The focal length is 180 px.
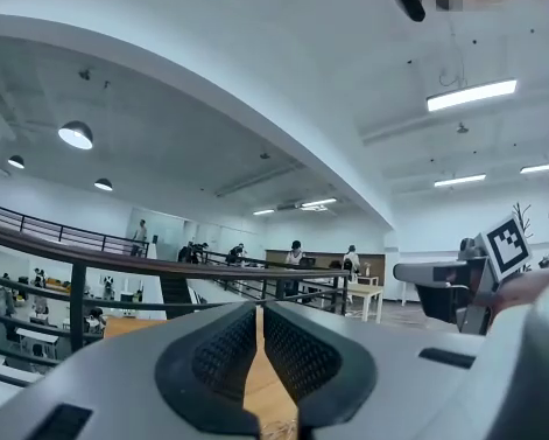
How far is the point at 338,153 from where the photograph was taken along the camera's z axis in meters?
2.265

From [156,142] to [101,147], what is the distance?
202.6 cm

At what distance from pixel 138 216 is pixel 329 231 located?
6.509m

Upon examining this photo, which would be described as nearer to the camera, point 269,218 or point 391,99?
point 391,99

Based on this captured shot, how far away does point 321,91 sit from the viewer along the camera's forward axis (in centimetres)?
221.2

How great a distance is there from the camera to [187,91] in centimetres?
100.8

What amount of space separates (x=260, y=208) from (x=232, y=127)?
347.2 cm

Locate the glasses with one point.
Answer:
(281, 427)

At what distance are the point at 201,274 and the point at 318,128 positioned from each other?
1.981 meters

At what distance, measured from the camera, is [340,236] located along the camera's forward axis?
18.164 ft

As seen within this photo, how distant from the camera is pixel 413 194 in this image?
4.596 meters

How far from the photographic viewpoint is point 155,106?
2628 mm

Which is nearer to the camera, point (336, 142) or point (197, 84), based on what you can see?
point (197, 84)

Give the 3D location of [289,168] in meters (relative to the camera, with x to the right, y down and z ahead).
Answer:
(0.419, -1.385, 4.662)

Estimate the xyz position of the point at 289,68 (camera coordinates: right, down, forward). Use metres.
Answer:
(0.217, -1.803, 1.720)

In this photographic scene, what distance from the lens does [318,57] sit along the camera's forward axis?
74.62 inches

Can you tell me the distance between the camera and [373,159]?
146.82 inches
